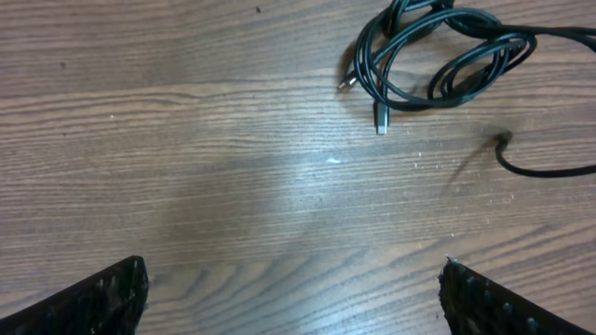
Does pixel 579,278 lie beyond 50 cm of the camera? No
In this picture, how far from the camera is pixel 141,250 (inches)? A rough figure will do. 10 in
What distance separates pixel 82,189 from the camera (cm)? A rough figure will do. 26 cm
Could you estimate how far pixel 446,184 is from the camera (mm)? 278 mm
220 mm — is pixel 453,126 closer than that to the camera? No
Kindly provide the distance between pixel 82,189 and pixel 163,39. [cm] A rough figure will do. 15 cm
